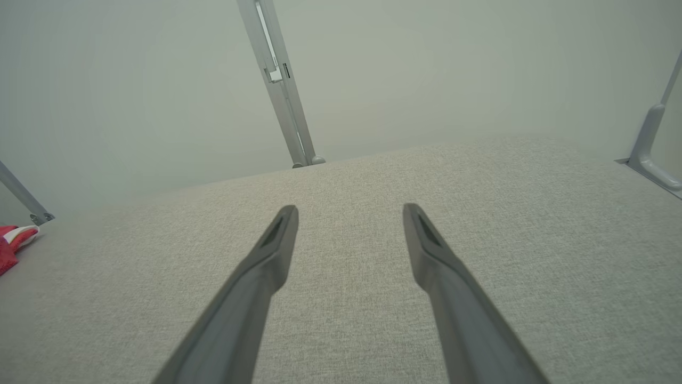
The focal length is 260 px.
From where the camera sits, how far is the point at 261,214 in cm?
33.8

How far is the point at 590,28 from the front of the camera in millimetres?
529

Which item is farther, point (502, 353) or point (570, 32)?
point (570, 32)

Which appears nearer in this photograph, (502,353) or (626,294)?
(502,353)

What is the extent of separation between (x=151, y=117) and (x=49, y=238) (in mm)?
353

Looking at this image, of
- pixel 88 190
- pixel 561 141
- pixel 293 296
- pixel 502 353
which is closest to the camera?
pixel 502 353

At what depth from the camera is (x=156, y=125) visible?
0.662 m

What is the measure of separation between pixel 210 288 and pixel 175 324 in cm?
4.0

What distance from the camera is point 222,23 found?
534 mm

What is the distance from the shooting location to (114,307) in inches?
10.23

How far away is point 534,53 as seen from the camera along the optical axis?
55.9 centimetres

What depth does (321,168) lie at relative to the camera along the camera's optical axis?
418mm

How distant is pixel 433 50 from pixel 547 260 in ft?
1.640

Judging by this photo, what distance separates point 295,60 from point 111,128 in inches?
20.76

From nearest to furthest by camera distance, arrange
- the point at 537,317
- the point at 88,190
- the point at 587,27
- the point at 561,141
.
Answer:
the point at 537,317, the point at 561,141, the point at 587,27, the point at 88,190

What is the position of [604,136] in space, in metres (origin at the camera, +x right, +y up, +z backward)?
(0.689, 0.144, -0.654)

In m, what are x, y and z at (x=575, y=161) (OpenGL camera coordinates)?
(0.295, 0.037, -0.320)

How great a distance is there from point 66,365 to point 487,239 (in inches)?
15.76

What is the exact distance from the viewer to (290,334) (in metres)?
0.205

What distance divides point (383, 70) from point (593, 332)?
55.7 cm

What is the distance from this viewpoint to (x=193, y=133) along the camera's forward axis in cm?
67.0

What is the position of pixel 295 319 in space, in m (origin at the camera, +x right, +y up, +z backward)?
(-0.037, -0.105, -0.214)

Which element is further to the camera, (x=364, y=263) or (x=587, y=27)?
(x=587, y=27)
